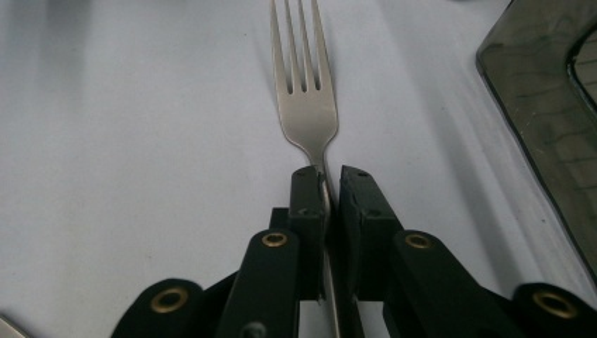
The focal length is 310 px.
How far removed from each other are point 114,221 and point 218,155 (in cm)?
4.4

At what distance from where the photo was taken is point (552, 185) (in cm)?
10.2

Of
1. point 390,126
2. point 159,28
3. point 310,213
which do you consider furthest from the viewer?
point 159,28

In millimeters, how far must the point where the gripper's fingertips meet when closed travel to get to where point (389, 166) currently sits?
28

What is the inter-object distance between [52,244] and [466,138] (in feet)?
0.520

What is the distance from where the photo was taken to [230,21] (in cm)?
14.7

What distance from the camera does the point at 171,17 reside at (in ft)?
0.486

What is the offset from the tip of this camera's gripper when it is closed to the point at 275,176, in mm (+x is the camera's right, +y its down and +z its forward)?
(-17, -4, 3)

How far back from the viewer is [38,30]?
5.69 inches

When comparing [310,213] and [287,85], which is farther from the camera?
[287,85]

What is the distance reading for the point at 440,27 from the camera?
5.76 inches

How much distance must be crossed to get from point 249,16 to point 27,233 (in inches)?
5.03

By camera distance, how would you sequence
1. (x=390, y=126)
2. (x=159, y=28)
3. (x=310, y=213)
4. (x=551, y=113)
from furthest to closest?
1. (x=159, y=28)
2. (x=390, y=126)
3. (x=551, y=113)
4. (x=310, y=213)

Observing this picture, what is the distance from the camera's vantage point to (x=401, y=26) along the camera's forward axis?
14.6 centimetres

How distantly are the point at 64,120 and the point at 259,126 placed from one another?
0.081 meters

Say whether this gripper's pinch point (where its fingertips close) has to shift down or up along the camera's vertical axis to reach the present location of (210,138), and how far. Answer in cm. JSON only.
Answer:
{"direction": "up", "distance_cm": 1.9}

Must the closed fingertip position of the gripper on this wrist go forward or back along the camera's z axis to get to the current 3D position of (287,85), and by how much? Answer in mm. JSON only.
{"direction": "forward", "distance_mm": 19}

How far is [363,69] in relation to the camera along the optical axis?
0.445 feet

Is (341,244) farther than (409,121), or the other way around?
(409,121)

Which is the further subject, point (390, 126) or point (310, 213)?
point (390, 126)

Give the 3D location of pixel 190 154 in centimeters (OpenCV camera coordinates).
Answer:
(-4.2, -0.6, 11.9)

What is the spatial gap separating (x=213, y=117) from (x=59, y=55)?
81mm

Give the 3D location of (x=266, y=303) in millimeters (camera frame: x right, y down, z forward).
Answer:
(-5, 22, 49)

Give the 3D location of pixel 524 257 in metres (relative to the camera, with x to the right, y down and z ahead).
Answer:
(0.078, 0.030, 0.104)

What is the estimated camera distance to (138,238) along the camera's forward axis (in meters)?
0.106

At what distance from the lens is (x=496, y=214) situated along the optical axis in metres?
0.110
